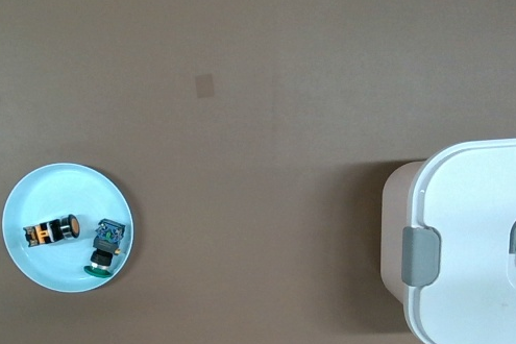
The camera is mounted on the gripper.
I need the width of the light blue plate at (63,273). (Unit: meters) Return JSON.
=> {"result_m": 0.186}
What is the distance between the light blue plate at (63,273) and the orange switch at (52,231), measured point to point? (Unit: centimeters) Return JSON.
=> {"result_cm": 7.6}
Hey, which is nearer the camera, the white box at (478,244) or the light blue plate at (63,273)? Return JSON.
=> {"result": "white box"}
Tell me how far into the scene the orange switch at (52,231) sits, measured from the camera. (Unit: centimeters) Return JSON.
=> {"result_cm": 55.1}
